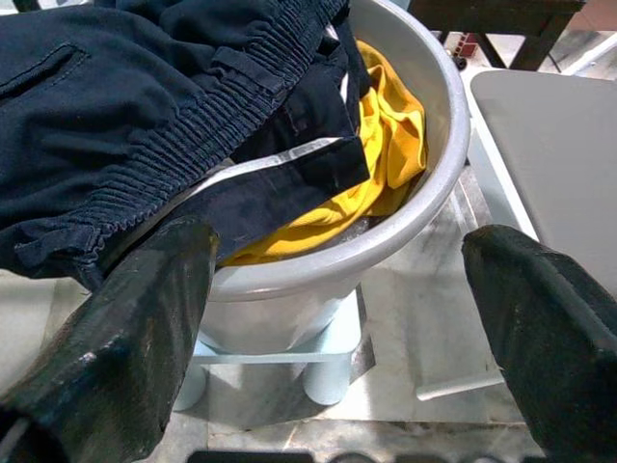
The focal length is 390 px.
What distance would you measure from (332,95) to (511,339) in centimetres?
19.7

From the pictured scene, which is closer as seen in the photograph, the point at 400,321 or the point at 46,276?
the point at 46,276

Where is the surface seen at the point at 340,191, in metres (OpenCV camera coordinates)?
(0.022, -0.023, 0.262)

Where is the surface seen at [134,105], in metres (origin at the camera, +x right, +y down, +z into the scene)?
(-0.085, -0.059, 0.190)

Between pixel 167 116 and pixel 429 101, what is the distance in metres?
0.21

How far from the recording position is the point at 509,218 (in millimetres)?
451

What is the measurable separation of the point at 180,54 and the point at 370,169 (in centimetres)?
16.4

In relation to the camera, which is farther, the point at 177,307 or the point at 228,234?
the point at 228,234

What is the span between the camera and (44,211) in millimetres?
173

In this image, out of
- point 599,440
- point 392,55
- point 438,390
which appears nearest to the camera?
point 599,440

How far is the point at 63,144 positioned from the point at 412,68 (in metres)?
0.27

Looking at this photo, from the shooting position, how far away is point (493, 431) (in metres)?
0.72

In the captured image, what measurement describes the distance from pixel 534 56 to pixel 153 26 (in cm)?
80.3

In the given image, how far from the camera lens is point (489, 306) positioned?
0.09 meters

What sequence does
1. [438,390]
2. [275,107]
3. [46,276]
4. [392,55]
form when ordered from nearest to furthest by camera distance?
[46,276]
[275,107]
[392,55]
[438,390]

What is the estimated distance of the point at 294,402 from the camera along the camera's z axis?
28.25 inches

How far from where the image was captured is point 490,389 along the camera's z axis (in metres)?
0.75

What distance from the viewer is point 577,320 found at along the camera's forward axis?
0.06 meters

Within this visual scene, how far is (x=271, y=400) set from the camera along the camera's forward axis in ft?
2.35

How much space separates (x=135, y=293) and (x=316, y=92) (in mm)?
199

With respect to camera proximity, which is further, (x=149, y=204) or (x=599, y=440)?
(x=149, y=204)

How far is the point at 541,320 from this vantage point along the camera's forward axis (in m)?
0.07

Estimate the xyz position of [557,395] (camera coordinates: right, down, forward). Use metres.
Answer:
(0.044, 0.030, 0.068)
